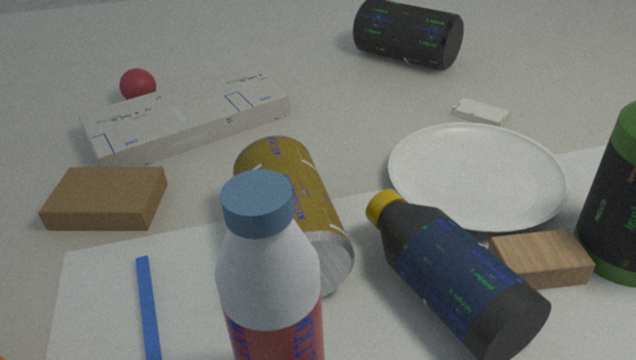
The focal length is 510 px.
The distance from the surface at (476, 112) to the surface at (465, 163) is 8.5 centimetres.
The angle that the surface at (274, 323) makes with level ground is 90°.
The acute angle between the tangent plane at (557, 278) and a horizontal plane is 90°.
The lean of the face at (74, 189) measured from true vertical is 90°.
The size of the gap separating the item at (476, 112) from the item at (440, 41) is 6.3 centimetres.
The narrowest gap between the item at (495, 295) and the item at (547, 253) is 0.9 centimetres.
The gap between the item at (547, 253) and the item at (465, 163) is 1.0 centimetres.
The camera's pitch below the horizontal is 39°.
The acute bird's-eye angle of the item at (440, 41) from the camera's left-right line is 35°.
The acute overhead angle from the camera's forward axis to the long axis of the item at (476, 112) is 51°.
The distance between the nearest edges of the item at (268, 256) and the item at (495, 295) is 7.4 centimetres.
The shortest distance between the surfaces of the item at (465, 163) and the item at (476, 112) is 2.0 centimetres.
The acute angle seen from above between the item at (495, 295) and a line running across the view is 60°.
